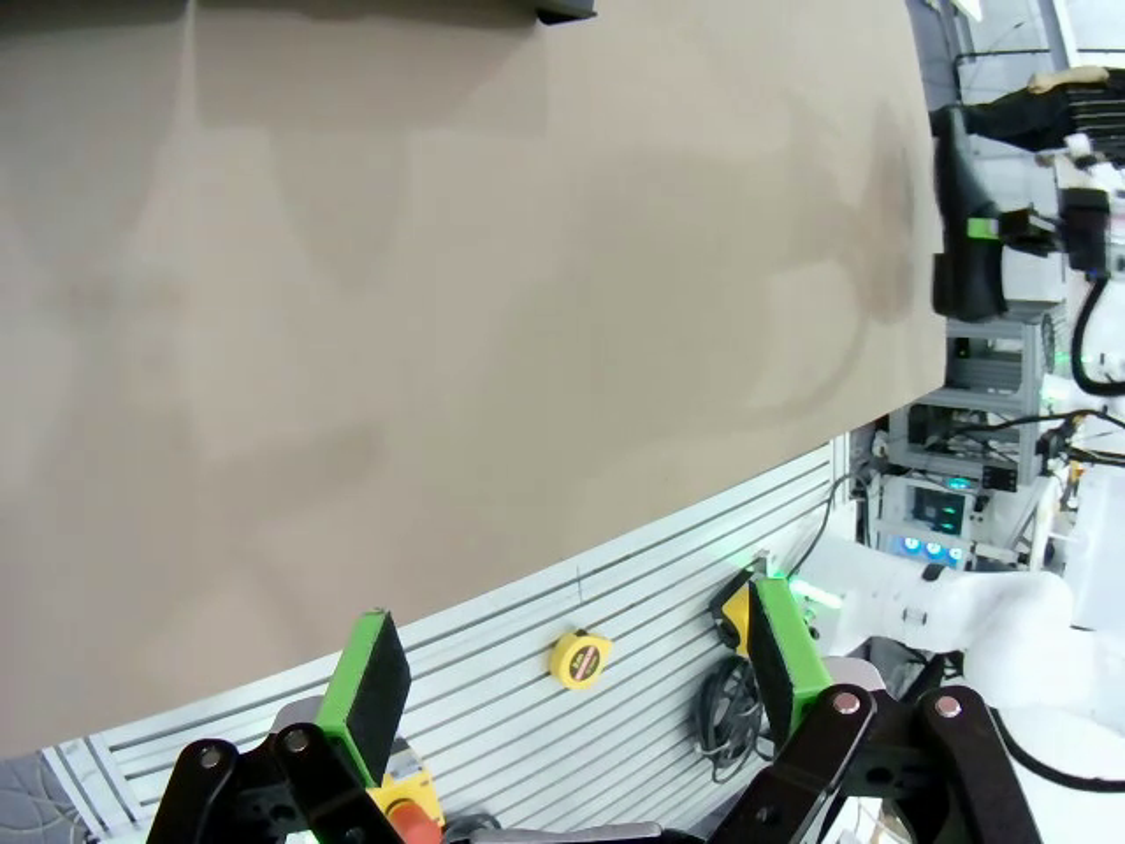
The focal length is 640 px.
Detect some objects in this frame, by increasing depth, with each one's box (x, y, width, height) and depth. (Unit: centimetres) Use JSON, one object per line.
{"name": "yellow tape measure", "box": [550, 629, 62, 60], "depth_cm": 62.8}
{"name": "coiled black cable", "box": [694, 656, 78, 128], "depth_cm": 78.2}

